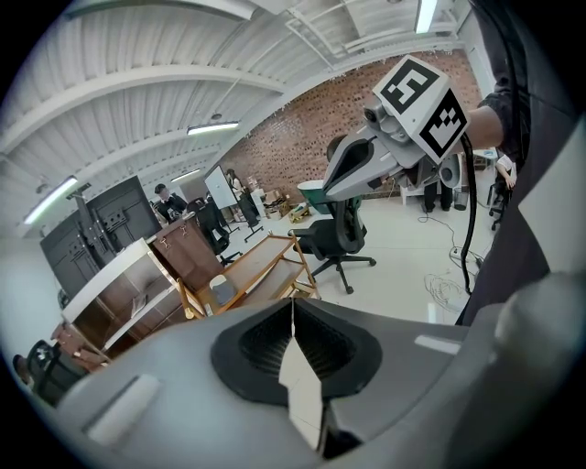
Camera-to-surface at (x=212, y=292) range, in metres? 0.652
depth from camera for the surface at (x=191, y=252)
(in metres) 0.700
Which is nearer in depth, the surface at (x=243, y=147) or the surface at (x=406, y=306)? surface at (x=406, y=306)
